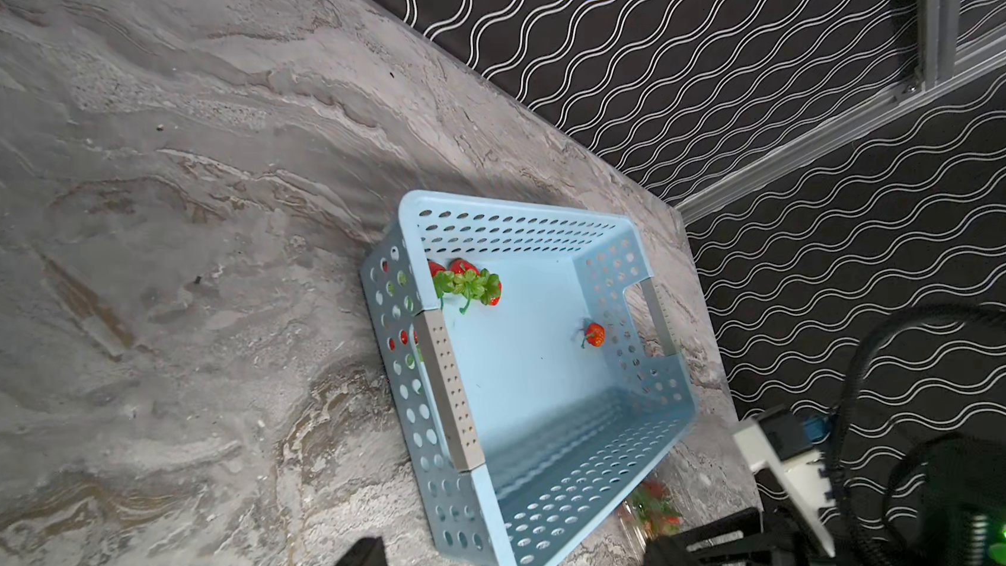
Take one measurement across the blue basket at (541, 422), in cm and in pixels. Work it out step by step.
True span ≈ 21.0 cm
Opposite edges: (487, 199), (583, 537)
Apparent span = √((583 − 487)² + (537 − 199)²) = 351 px
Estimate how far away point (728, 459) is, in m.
0.656
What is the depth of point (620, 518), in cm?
40.7
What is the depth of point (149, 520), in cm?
17.4
